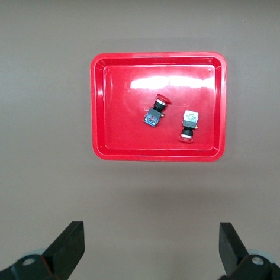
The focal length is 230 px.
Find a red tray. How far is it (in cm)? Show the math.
Pixel: (97, 108)
Opposite edges: (91, 107), (226, 107)
Span in pixels = 226 - 91 = 135 px
Real span ~ 33.3 cm
Distance from the camera = focal length * real span / span in pixels = 230 * 33.3 / 135 = 56.7 cm
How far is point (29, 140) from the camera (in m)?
0.627
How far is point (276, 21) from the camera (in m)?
0.547
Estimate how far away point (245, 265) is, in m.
0.103
